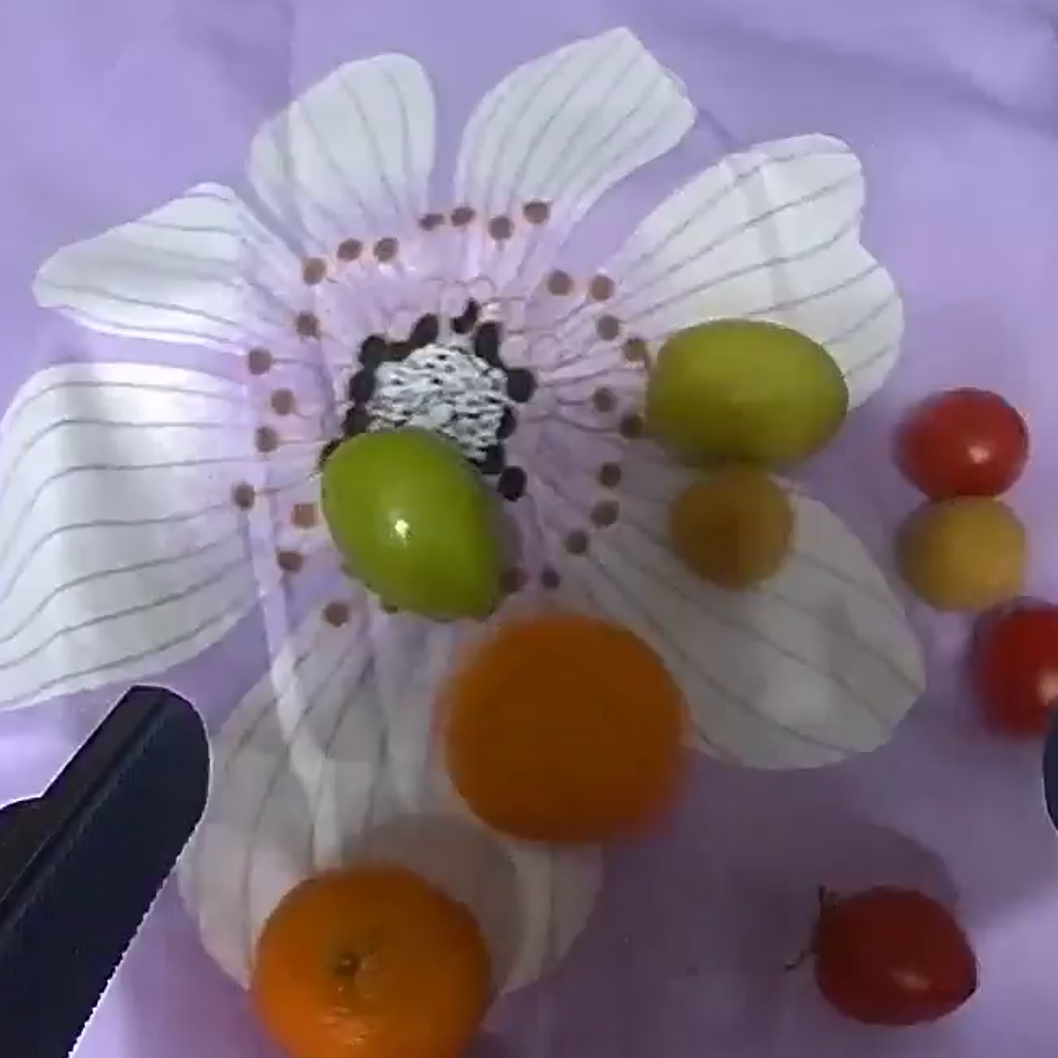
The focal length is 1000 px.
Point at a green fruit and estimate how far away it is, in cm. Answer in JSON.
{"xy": [407, 510], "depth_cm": 20.1}
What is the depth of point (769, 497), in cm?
21.3
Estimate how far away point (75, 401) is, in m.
0.206
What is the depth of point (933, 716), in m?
0.205
